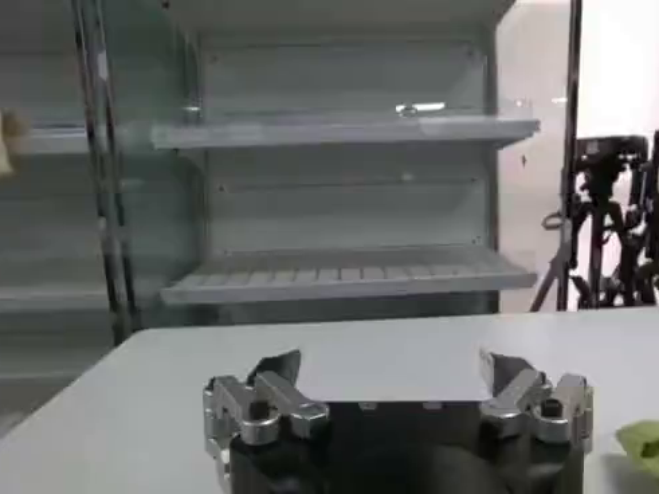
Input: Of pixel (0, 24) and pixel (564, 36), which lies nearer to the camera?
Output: pixel (564, 36)
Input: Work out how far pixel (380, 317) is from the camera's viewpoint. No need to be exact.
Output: 1.4 m
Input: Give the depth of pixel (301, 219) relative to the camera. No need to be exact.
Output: 1.4 m
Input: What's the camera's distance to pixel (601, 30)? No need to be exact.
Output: 1.5 m
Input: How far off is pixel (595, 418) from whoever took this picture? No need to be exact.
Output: 0.3 m
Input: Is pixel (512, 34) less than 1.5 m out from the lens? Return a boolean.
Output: true
